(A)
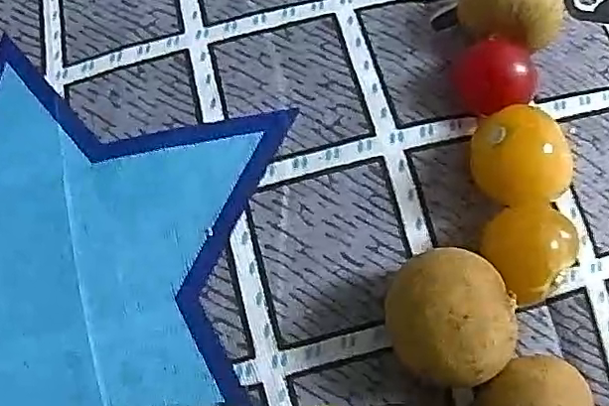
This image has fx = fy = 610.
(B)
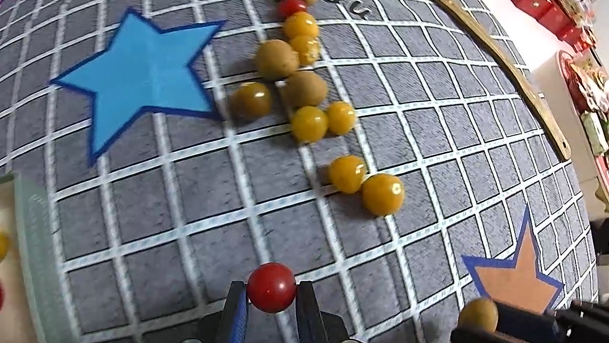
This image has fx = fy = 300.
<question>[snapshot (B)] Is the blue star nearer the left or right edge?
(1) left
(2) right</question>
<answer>(1) left</answer>
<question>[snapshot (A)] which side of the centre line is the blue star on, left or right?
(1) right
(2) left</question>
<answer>(2) left</answer>
